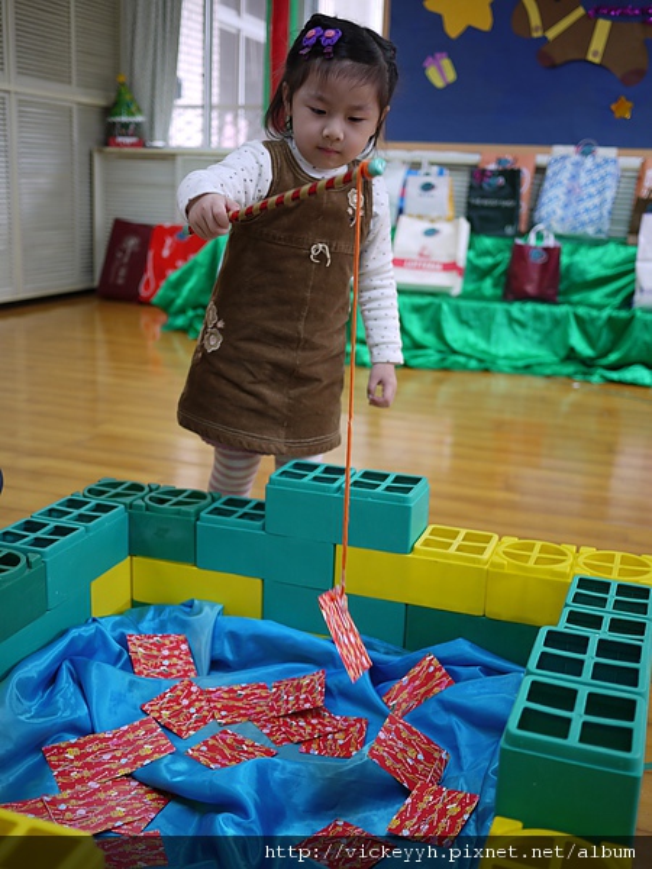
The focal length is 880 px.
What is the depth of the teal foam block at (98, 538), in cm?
118.5
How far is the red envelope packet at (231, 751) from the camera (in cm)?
94.5
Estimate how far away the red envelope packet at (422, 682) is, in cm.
106.2
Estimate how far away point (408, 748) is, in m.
0.95
